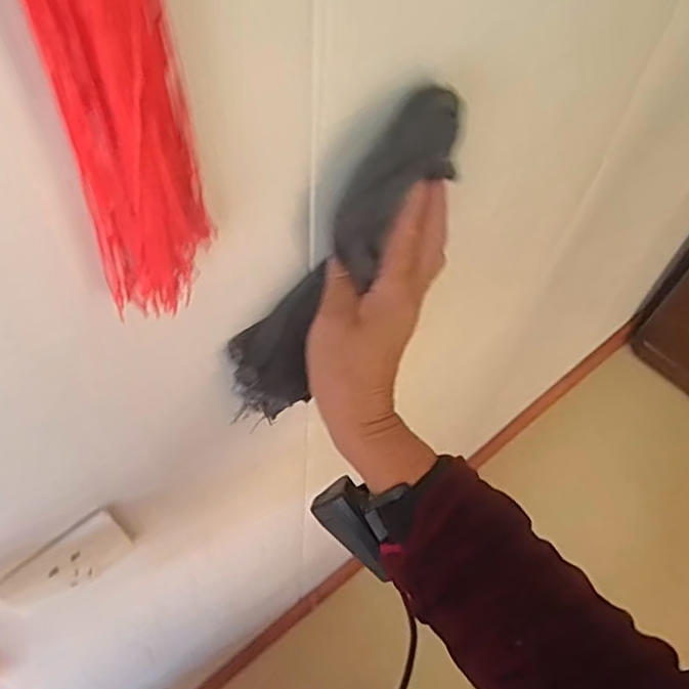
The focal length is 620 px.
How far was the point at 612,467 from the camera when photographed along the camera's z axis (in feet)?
5.410

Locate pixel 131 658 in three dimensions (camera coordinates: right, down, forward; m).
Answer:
(-0.245, 0.363, 0.666)

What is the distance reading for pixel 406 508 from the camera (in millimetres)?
352

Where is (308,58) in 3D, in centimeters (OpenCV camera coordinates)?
(-1.7, -12.3, 28.6)

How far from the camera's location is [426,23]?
0.726m

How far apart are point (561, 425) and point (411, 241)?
1441 millimetres

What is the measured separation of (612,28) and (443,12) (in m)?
0.179

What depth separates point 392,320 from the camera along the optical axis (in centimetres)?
36.5

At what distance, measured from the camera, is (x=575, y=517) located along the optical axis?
5.376 feet

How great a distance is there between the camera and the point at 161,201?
0.222 meters

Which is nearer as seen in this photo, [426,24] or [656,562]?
[426,24]

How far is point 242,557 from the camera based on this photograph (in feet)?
2.256

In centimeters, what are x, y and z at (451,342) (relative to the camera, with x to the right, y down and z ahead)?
(17.1, 0.0, 104.2)

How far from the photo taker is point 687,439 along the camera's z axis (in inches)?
63.21

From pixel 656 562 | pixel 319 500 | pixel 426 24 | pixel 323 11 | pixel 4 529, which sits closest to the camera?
pixel 323 11

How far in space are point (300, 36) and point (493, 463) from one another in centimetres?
151.1

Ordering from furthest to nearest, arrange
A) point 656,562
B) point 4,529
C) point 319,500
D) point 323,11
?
point 656,562, point 319,500, point 4,529, point 323,11

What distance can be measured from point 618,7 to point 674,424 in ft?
4.136

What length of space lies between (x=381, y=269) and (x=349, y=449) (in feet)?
0.357

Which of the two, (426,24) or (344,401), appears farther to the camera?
(426,24)

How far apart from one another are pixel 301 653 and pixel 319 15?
82.45 inches

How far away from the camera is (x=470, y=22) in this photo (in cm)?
70.4
